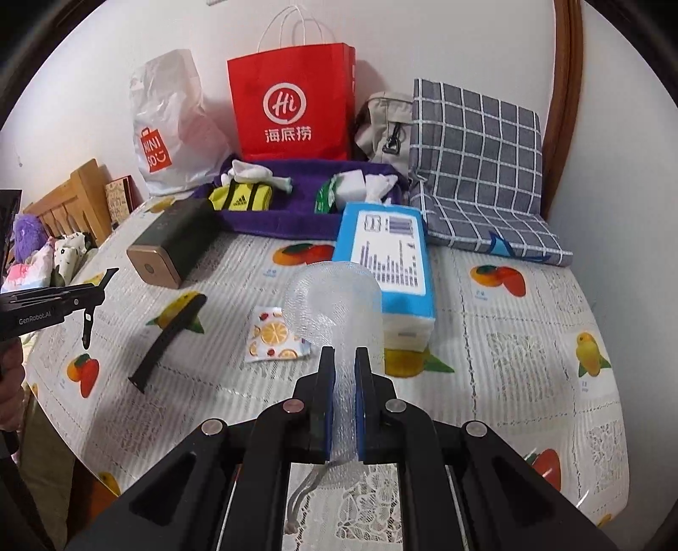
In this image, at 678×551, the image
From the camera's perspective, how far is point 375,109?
0.398 m

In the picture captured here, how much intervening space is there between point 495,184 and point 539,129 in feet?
0.557

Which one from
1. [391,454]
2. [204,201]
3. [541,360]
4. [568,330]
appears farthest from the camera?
[204,201]

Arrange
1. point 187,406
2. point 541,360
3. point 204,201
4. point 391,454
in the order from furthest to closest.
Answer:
point 204,201 > point 541,360 > point 187,406 > point 391,454

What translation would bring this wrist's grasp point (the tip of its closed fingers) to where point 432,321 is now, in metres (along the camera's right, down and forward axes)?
(0.066, -0.011, 0.064)

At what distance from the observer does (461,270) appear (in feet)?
0.987

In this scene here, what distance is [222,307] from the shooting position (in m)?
0.265

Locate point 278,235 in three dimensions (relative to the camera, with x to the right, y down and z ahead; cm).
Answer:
(-8.9, -7.1, 33.7)

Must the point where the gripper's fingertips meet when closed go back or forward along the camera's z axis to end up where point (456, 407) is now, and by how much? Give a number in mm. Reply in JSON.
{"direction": "forward", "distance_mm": 60}

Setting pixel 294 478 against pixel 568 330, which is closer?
pixel 294 478

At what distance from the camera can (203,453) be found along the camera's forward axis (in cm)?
5.0

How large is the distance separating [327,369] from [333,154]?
1.525 feet

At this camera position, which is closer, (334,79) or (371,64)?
(334,79)

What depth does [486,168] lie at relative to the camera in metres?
0.372

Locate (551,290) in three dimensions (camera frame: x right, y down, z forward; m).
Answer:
(0.286, 0.003, 0.280)

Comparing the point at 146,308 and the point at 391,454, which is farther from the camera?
the point at 146,308

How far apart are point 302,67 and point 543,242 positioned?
1.625 feet

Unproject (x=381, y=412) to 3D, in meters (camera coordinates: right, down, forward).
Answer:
(0.011, 0.037, 0.072)

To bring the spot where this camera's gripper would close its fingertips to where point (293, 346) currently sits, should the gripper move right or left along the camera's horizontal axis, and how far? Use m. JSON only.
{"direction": "left", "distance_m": 0.048}

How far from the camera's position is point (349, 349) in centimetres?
11.8

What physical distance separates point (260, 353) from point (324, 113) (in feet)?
1.371

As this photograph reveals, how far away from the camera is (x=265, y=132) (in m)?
0.434

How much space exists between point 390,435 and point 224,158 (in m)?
0.590

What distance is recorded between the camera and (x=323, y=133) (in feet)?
1.404

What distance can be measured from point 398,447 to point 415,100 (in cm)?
45.0

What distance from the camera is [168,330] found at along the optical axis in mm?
235

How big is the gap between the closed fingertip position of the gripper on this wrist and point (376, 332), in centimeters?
2.1
